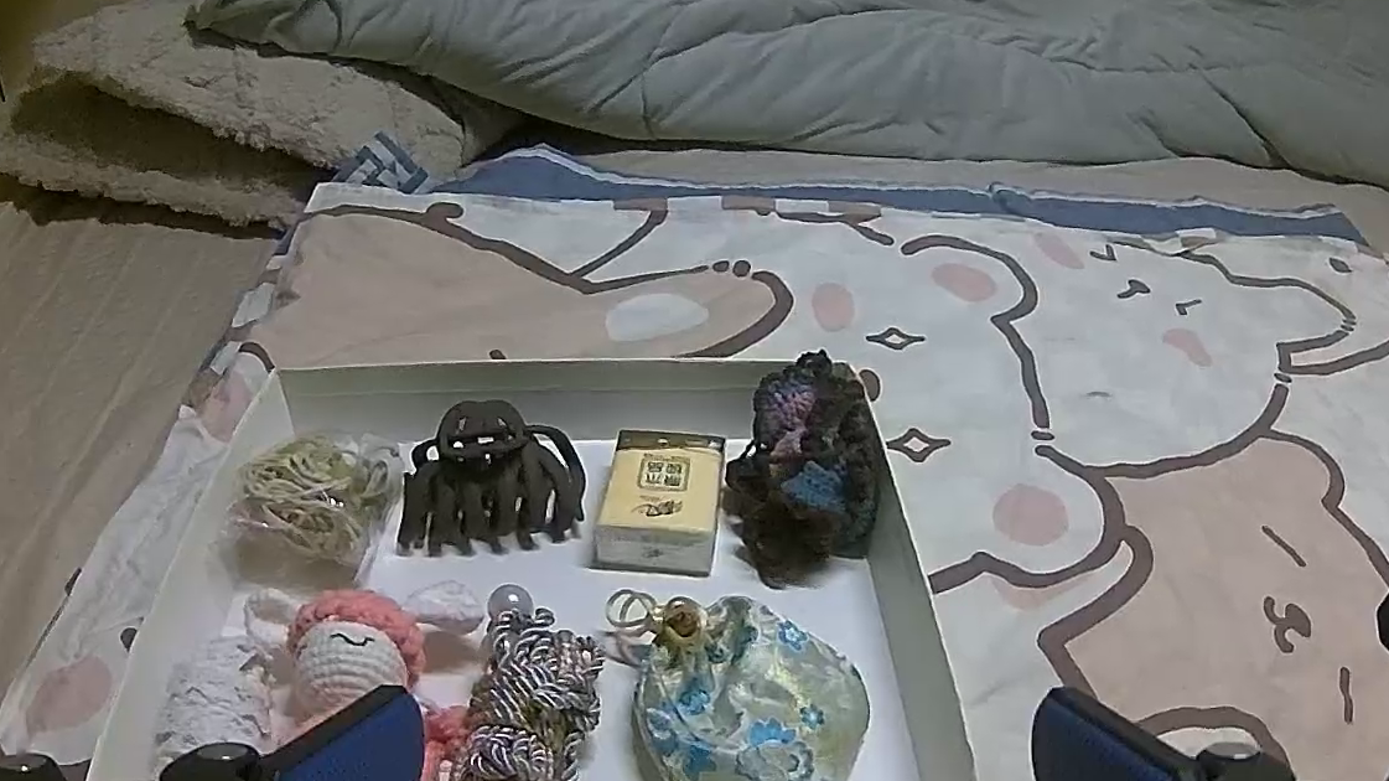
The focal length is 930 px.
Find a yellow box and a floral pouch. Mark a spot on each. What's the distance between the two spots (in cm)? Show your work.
Yellow box: at (663, 502), depth ≈ 42.2 cm
Floral pouch: at (746, 724), depth ≈ 32.8 cm
Difference across the image ≈ 8.6 cm
Depth difference = 42.2 - 32.8 = 9.4 cm
Total distance = √(difference across the image² + depth difference²) = √(8.6² + 9.4²) = 12.7 cm
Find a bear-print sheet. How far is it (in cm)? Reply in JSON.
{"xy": [1162, 370], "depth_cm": 57.2}
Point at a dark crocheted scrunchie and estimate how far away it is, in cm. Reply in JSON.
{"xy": [809, 474], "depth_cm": 41.1}
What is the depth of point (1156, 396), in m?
0.553
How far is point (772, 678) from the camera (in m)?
0.347
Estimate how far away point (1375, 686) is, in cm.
37.6
